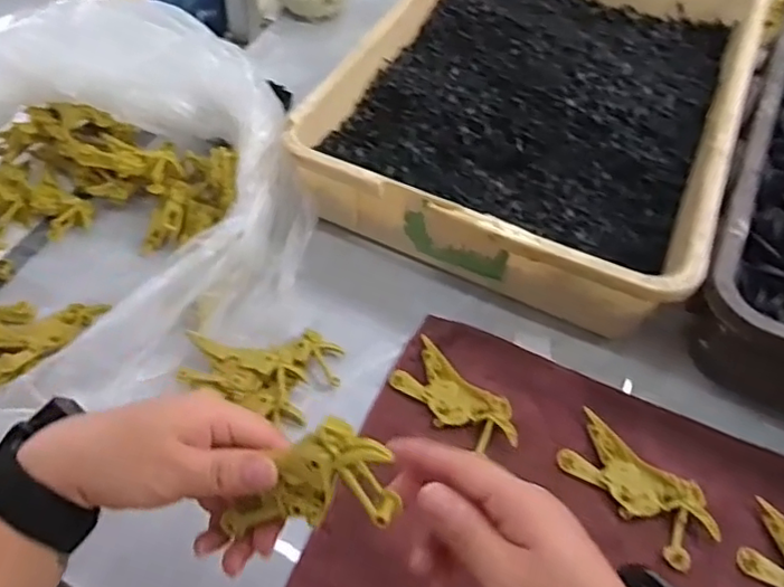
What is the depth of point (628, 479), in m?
0.456
